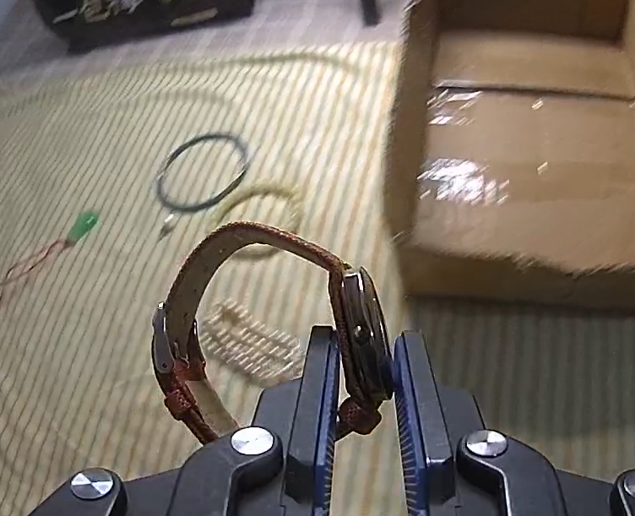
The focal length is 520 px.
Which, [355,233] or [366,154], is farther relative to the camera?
[366,154]

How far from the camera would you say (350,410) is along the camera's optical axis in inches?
4.57

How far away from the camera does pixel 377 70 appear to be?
382mm

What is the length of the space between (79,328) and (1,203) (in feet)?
0.569

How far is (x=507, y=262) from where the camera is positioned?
0.690ft

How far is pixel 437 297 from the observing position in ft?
0.915

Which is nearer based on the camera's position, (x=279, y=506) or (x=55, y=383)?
(x=279, y=506)

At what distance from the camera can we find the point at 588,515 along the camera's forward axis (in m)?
0.065

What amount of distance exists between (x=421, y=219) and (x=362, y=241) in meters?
0.037

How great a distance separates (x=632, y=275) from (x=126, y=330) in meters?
0.284

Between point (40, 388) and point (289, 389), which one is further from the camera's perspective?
point (40, 388)

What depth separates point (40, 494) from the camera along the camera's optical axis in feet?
0.864

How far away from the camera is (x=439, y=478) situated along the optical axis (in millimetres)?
75

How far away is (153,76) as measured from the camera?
44.1 cm

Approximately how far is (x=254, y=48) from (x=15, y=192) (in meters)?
0.251

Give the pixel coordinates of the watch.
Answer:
(270, 320)

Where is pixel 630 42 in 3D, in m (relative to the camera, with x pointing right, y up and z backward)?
(0.241, 0.163, -0.323)

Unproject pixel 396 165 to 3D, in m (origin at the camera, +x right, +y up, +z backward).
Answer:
(0.041, 0.048, -0.268)
